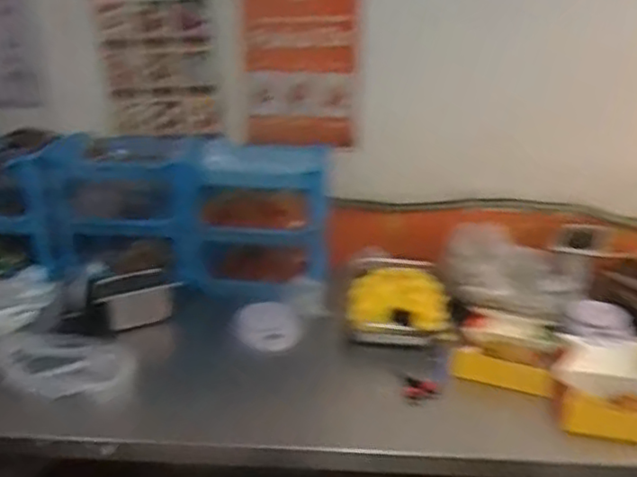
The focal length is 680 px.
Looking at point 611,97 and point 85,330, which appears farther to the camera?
point 611,97

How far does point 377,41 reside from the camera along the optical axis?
1582mm

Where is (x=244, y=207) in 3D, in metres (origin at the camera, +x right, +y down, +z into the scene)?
(-0.172, -0.071, 1.573)

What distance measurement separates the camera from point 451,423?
137.8cm

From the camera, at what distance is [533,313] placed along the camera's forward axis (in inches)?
56.94

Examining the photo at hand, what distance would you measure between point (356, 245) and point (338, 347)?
28.0 cm

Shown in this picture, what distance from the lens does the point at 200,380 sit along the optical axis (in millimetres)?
1441

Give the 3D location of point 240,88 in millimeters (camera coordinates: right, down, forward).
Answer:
(-183, -354, 1602)

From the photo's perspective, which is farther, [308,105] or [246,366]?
[308,105]

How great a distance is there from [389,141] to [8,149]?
88.6 centimetres

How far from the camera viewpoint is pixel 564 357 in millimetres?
1248

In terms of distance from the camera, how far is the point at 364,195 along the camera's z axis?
172.3 centimetres

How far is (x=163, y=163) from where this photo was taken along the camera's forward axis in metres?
1.555

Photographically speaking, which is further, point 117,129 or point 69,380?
point 117,129

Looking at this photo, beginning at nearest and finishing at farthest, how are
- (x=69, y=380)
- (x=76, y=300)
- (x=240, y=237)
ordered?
1. (x=69, y=380)
2. (x=76, y=300)
3. (x=240, y=237)

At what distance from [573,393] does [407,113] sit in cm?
78.7

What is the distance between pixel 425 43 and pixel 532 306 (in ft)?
2.177

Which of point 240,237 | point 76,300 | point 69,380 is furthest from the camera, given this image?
point 240,237

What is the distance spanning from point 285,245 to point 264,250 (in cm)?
5.1

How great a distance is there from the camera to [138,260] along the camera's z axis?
1528mm

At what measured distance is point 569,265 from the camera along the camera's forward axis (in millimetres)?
1575

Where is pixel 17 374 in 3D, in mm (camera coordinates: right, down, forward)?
(-554, 250, 1256)

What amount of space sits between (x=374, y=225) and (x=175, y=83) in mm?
601
